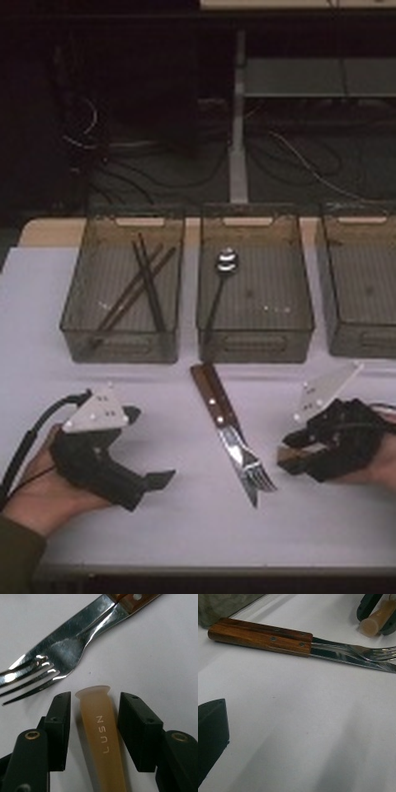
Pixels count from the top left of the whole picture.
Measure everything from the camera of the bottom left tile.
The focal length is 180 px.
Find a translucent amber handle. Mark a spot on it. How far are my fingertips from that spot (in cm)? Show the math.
Where the fingertips would meet: pixel (91, 703), depth ~ 11.2 cm
Translucent amber handle: pixel (100, 738), depth ~ 8.6 cm
Forward = object depth - fingertip depth = 8.6 - 11.2 = -2.6 cm
Right of the fingertips ~ 0.2 cm
Down from the fingertips ~ 1.5 cm
Total distance = sqrt(forward**2 + right**2 + down**2) = sqrt((-2.6)**2 + 0.2**2 + 1.5**2) = 3.0 cm
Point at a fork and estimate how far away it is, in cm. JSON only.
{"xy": [39, 664], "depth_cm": 12.1}
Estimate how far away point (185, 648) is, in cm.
12.2
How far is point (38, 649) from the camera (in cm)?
12.4
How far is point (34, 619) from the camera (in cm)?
13.7
